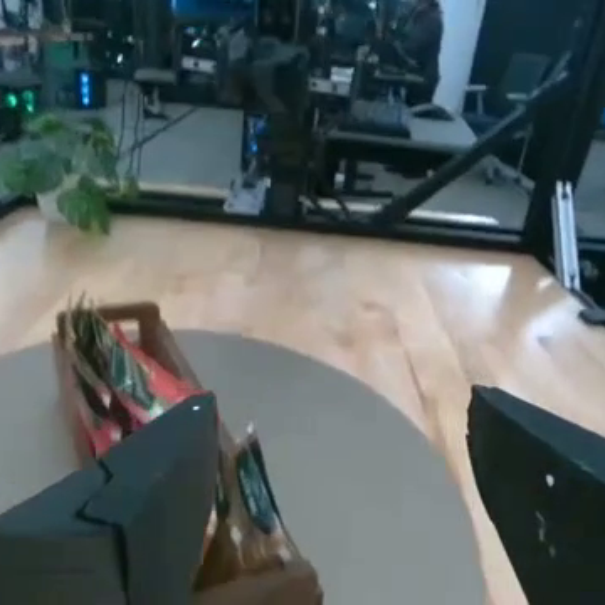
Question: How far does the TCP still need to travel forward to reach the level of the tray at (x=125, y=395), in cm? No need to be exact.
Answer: approx. 14 cm

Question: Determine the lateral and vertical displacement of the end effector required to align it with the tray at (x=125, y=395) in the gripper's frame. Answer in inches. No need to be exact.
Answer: left 4 in, down 3 in

